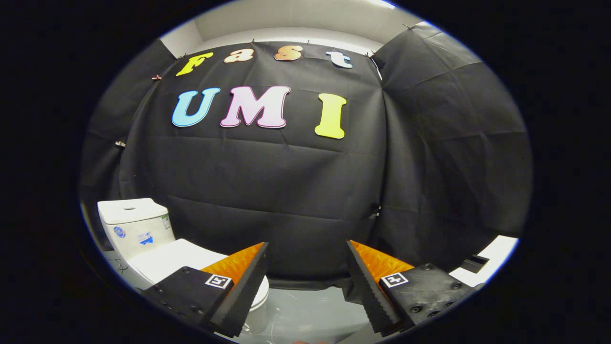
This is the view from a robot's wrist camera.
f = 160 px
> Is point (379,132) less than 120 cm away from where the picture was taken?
Yes
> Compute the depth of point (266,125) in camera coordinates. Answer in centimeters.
Looks like 71.2 cm.
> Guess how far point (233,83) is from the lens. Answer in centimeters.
About 69.2 cm from the camera.
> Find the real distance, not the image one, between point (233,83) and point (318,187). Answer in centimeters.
About 85.9 cm, straight-line.
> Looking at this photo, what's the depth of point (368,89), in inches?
That's 32.2 in.
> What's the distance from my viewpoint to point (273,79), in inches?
It's about 28.7 in away.
